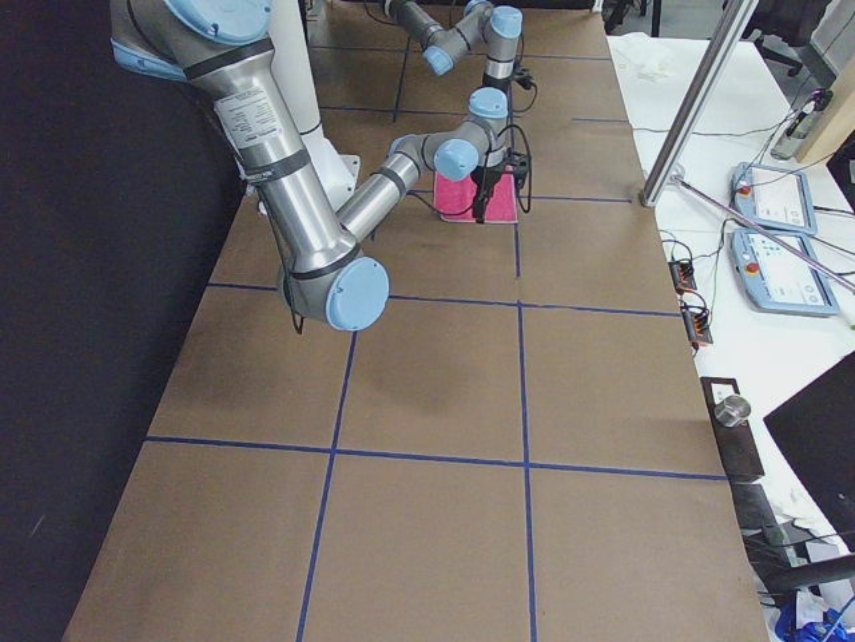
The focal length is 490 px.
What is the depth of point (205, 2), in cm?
53.1
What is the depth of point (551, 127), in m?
1.679
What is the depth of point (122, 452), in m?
1.115
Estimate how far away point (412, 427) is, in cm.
105.3
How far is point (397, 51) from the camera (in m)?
1.950
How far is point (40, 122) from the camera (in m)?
0.782
